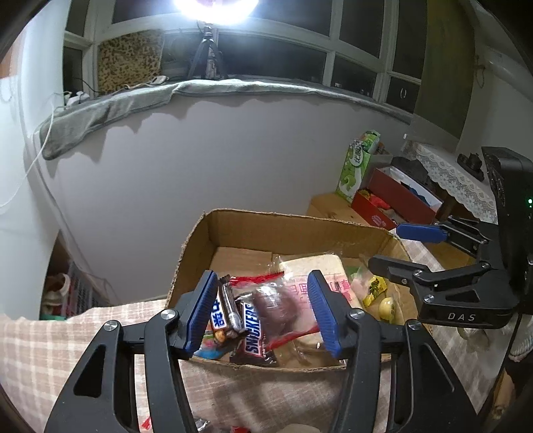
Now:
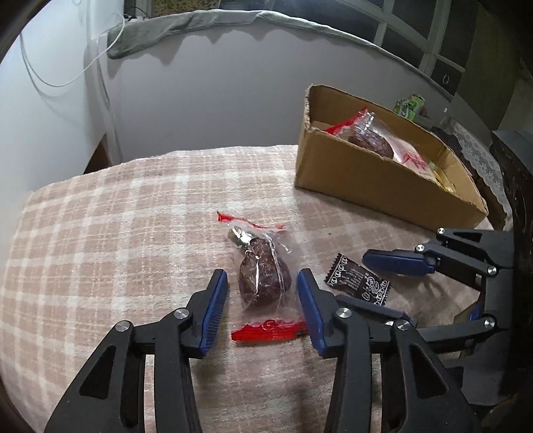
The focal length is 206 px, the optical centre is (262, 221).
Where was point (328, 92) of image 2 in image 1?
[226, 215]
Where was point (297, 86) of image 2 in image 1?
[232, 160]
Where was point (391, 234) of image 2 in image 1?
[285, 392]
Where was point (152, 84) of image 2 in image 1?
[88, 182]
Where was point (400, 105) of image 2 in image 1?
[354, 149]
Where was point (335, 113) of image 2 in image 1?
[240, 235]
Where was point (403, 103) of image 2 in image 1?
[356, 146]
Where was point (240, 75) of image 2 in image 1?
[169, 161]
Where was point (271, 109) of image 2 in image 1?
[209, 189]
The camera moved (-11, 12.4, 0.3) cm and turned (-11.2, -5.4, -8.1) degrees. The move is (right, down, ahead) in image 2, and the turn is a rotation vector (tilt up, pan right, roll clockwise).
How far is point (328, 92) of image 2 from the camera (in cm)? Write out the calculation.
Match in image 1: (226, 215)
Lens distortion: too large to triangulate
Depth by eye ≈ 24.0 cm
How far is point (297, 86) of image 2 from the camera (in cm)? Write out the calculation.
Match in image 1: (232, 160)
Lens distortion: too large to triangulate
Depth by eye ≈ 53.1 cm
